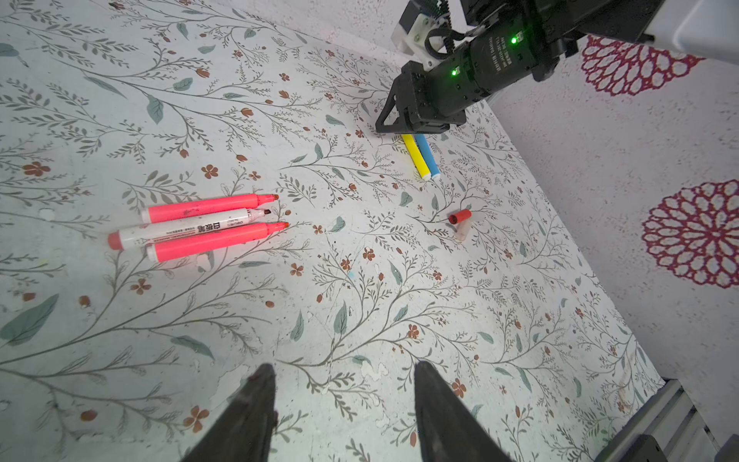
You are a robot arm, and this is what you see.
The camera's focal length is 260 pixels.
[request] If a sonar at the camera pinged, whose echo would come back last, the slim yellow plastic pen at 424,172 or the red cap at 114,238?
[reply] the slim yellow plastic pen
[request] If a laser dot intended for the red cap at 114,238 fell on the slim yellow plastic pen at 424,172, would the dot be off to the left or right of where it should be?
[reply] right
[request] Listing them right to left as the camera sees them, which should I name first, the slim yellow plastic pen at 424,172 or the red cap at 114,238?
[reply] the slim yellow plastic pen
